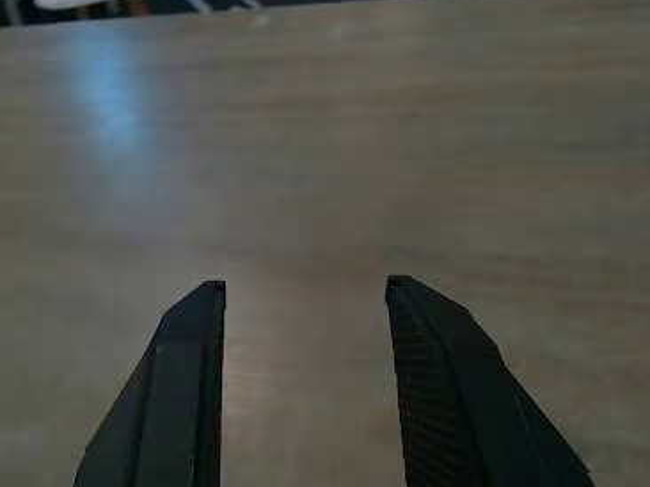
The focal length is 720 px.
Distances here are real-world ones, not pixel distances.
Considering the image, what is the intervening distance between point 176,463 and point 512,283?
0.738 feet

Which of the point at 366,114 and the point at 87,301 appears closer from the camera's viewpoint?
the point at 87,301

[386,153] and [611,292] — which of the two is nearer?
[611,292]

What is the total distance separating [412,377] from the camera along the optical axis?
0.098 meters

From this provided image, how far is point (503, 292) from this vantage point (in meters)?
0.275

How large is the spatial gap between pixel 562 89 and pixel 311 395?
0.268 meters

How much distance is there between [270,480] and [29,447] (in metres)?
0.084

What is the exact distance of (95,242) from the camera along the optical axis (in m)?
0.338

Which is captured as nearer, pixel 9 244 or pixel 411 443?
pixel 411 443

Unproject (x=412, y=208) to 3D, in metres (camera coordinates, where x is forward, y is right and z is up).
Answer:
(0.333, 0.038, 0.016)

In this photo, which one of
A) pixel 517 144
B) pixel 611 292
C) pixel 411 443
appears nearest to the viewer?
pixel 411 443

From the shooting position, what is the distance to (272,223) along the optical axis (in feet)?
1.097

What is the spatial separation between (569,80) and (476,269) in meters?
0.194

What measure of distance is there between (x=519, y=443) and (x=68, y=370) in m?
0.218

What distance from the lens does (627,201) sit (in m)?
0.319

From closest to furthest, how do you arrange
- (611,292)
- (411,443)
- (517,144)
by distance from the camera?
(411,443), (611,292), (517,144)

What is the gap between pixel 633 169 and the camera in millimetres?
341

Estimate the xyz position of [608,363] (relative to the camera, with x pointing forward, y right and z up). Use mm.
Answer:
(243, 87, -37)

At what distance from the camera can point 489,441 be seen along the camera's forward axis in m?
0.077

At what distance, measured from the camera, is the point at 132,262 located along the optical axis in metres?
0.319

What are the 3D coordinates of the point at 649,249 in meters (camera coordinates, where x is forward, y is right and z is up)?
(0.290, 0.120, -0.002)

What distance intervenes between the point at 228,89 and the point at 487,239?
243mm

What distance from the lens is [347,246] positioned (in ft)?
1.023
